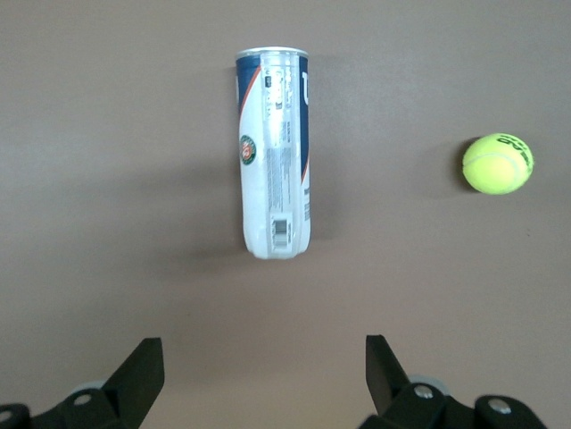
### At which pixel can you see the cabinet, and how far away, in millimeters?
The camera can't see the cabinet from here.

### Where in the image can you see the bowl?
I can't spot any bowl.

### Say the depth of the tennis ball at (497, 163).
359 mm

### Estimate the camera's range to the point at (356, 354).
474 mm

### please estimate depth for the point at (12, 263)
443 mm

### which one is more distant the point at (41, 357) or the tennis can at (274, 152)
the point at (41, 357)

